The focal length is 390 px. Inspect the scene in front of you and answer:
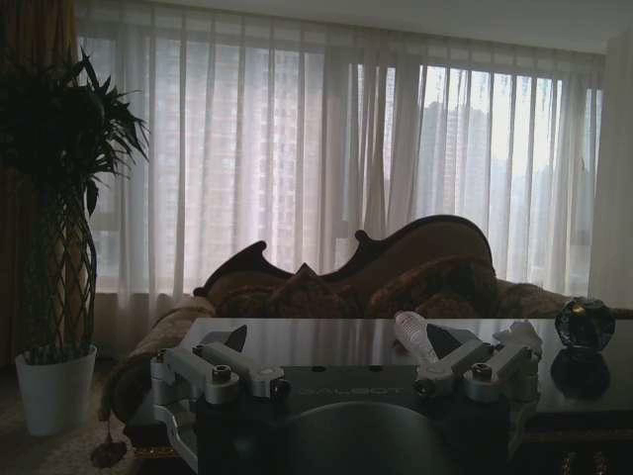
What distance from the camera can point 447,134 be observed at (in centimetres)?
279.8

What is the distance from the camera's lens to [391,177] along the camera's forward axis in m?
2.75

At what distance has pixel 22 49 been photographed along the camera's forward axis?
2169 mm

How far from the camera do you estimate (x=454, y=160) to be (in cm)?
281.9

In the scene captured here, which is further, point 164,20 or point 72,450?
point 164,20

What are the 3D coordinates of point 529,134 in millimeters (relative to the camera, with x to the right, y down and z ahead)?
(1586, -800, 2875)

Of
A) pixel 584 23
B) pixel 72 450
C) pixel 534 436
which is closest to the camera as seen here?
pixel 534 436

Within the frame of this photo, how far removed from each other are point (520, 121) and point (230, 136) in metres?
2.11

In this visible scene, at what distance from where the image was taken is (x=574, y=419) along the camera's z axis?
1.628 ft

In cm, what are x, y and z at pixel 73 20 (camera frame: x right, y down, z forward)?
(-144.9, -131.1, 228.3)

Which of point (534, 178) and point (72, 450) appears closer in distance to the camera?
point (72, 450)

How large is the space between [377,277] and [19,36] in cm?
240.9

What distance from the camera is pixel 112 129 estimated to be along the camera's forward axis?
1803 millimetres

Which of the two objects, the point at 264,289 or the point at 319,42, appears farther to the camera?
the point at 319,42

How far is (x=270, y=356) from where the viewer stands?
627mm

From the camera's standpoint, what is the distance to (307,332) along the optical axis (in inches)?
30.06

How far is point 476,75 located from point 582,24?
683mm

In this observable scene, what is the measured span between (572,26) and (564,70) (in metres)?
0.70

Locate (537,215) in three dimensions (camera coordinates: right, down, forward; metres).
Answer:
(1.680, -0.197, 2.937)

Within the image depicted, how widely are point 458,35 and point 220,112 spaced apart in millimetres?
1646

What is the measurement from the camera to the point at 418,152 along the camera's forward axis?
2.78m

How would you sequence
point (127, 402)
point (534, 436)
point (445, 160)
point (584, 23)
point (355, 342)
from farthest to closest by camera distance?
point (445, 160) → point (584, 23) → point (127, 402) → point (355, 342) → point (534, 436)

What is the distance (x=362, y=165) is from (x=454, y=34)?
1.03 meters
